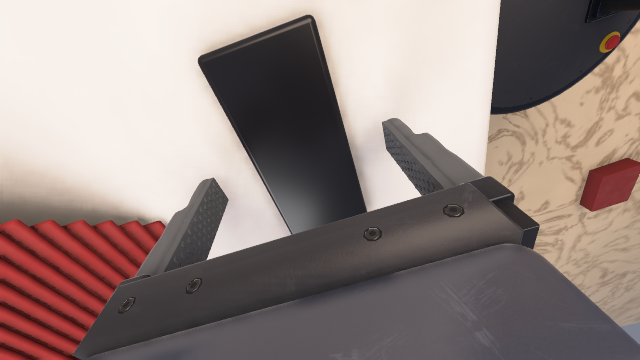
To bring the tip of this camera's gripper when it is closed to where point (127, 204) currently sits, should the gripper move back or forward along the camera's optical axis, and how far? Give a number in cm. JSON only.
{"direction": "forward", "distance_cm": 2.5}

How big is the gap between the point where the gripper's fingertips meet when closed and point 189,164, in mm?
79

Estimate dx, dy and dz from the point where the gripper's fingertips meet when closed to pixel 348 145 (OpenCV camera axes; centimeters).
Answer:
(3.2, -1.3, 0.9)

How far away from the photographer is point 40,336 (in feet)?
0.58

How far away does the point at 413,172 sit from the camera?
0.366ft

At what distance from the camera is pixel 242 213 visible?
19.5 cm

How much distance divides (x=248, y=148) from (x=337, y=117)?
61 millimetres

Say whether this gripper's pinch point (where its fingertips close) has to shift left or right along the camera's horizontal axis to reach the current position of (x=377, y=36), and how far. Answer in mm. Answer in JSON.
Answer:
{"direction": "right", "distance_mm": 46}

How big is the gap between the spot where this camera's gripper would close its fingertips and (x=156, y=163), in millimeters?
100

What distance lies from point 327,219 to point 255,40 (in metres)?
0.13

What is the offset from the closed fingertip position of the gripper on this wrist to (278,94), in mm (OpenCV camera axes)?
(-12, -39, -15)

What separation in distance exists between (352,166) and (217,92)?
3.86 inches

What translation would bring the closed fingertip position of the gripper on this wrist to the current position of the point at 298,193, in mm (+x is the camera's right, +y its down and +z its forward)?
(-3, 21, 25)

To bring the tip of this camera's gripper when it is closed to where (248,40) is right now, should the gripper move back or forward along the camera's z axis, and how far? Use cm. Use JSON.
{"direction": "back", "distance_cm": 3.0}

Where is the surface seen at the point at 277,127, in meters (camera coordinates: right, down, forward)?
(-0.027, -0.033, 0.151)

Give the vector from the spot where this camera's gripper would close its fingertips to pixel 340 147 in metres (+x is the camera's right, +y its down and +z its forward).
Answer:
(0.027, -0.011, 0.008)

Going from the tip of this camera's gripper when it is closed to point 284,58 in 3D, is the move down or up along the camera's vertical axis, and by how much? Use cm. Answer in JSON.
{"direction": "up", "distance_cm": 5.5}

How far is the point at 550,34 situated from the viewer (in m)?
0.60

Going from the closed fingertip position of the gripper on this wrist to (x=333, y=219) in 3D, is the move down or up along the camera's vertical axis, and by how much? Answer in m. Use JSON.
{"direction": "down", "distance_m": 0.044}

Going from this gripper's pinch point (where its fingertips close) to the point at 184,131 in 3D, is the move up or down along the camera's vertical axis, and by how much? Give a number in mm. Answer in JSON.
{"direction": "up", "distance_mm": 20}
